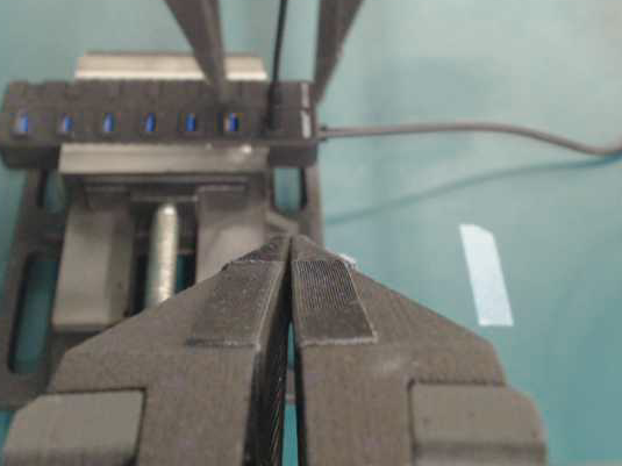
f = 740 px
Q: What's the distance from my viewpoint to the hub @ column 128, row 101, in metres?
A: approx. 0.377 m
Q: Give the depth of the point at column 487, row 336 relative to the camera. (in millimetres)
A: approx. 377 mm
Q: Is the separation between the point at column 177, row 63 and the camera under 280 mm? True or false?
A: false
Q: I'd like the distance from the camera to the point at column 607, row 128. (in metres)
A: approx. 0.463 m
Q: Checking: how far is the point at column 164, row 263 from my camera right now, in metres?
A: approx. 0.343 m
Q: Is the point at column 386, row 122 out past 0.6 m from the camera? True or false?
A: false
